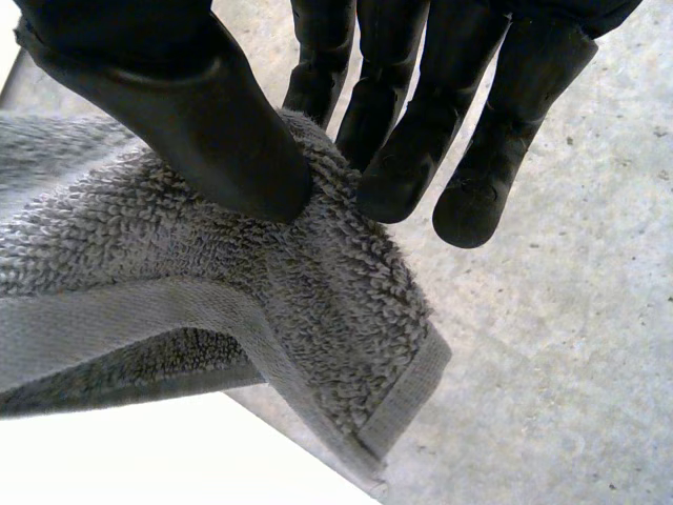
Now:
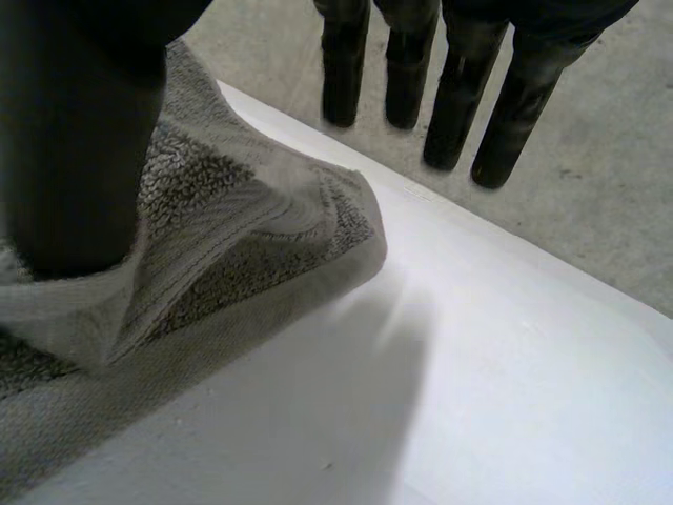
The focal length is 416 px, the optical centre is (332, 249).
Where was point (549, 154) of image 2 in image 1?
[407, 429]
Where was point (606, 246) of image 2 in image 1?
out of view
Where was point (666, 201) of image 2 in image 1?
[507, 486]
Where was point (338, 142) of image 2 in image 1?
[220, 394]
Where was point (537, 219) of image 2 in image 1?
[400, 489]
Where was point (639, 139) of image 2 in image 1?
[480, 427]
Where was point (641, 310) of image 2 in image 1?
out of view
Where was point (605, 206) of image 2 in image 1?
[457, 484]
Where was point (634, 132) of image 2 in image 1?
[475, 420]
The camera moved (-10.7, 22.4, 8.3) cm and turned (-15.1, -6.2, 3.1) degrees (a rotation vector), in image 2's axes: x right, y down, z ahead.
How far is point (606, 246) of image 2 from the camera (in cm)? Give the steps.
Same point in image 1: out of view, so can't triangulate
Depth ≈ 57.0 cm
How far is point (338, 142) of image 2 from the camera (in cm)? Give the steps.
Same point in image 1: (220, 394)
Lens distortion: small
With the camera's turn undone = (220, 394) rotated by (15.1, 6.2, -3.1) degrees = (276, 281)
Parallax in y = 281 - 142 = 139 px
Pixels from centre = 281 - 249 = 32 px
Depth = (focal length × move down - pixels from centre × move ahead) / parallax = (416 × 22.4 - 32 × 8.3) / 139 = (9318.4 - 265.6) / 139 = 9052.8 / 139 = 65.1 cm
